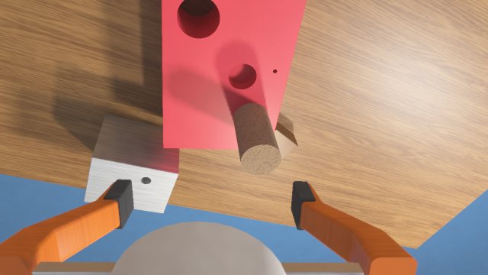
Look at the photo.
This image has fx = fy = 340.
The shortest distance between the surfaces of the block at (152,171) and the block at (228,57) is 0.5 in.
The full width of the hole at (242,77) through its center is 1.1 in.
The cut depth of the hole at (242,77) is 0.5 in.
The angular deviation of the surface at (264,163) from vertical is 90°.
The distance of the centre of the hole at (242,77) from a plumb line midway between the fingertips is 1.9 in.
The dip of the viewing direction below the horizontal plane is 50°.
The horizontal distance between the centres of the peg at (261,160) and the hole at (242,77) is 2.0 in.
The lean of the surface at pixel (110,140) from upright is 0°.
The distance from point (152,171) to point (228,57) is 5.9 in.
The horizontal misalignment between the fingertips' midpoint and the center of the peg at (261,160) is 3.7 in.
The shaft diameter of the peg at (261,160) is 1.5 in.
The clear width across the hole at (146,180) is 0.4 in.
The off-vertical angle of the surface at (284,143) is 90°.
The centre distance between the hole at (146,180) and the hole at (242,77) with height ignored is 6.2 in.
